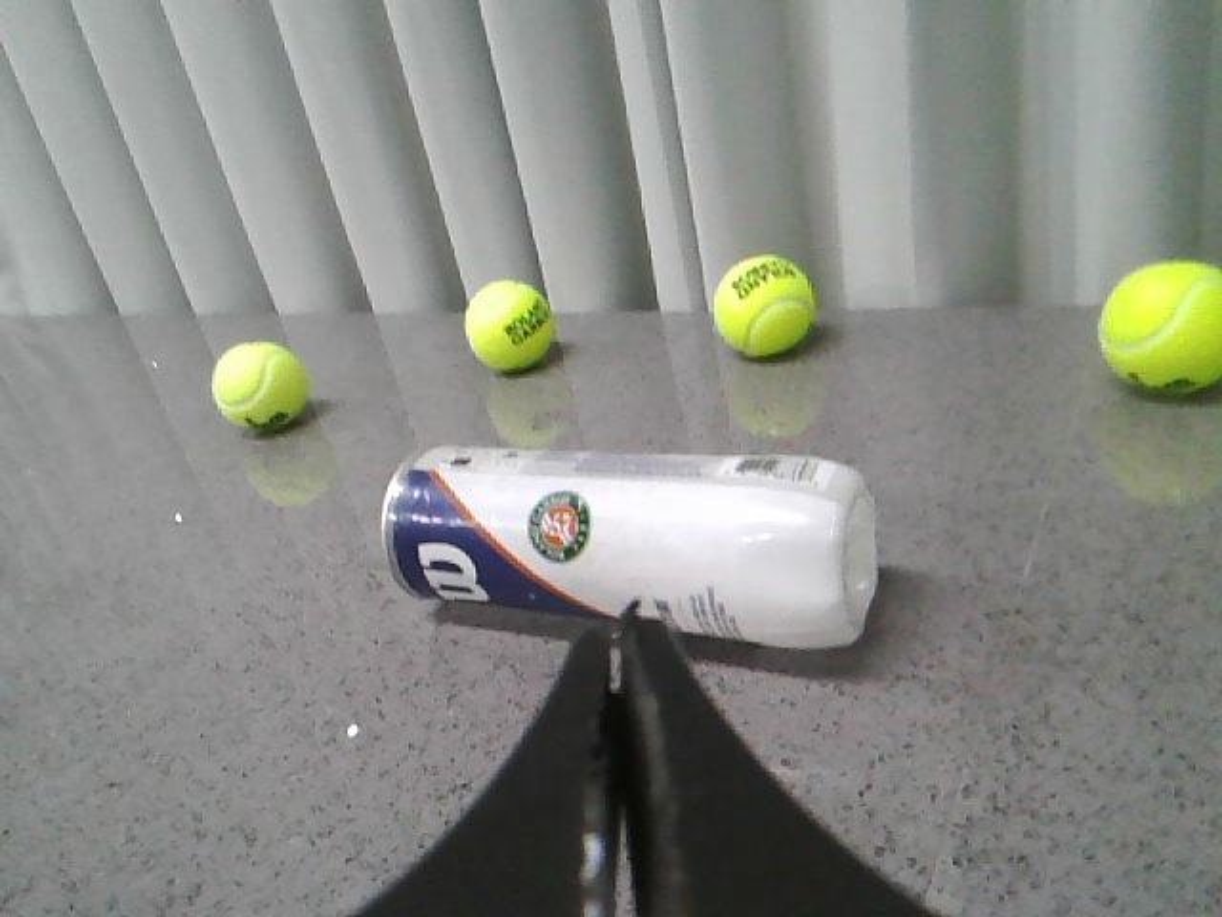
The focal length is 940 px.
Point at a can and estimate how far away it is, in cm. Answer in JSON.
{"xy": [749, 549], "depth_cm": 34.5}
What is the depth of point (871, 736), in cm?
32.7
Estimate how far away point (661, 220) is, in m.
0.749
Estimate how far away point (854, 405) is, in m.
0.559
